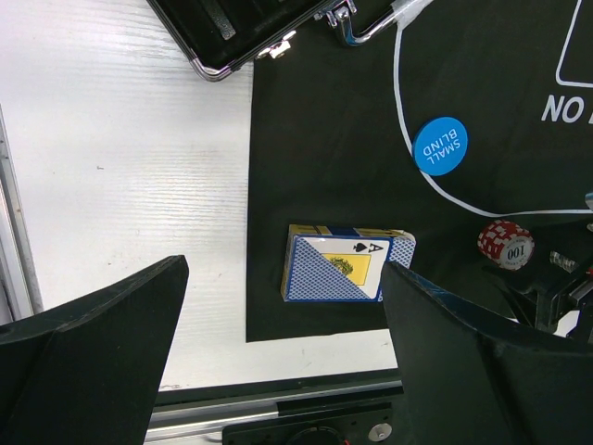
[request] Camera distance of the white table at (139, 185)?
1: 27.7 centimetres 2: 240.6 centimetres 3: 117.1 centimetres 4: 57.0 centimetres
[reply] 1: 27.7 centimetres
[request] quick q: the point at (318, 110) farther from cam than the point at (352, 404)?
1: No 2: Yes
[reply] 1: No
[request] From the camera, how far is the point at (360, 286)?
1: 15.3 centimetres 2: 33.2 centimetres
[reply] 2: 33.2 centimetres
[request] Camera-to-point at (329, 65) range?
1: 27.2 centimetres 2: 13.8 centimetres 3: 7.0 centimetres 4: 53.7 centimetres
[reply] 1: 27.2 centimetres
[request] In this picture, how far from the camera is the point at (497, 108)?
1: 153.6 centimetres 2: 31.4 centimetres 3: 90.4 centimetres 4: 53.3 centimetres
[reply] 2: 31.4 centimetres
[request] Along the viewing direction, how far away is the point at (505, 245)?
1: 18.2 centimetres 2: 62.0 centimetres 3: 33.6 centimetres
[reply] 3: 33.6 centimetres
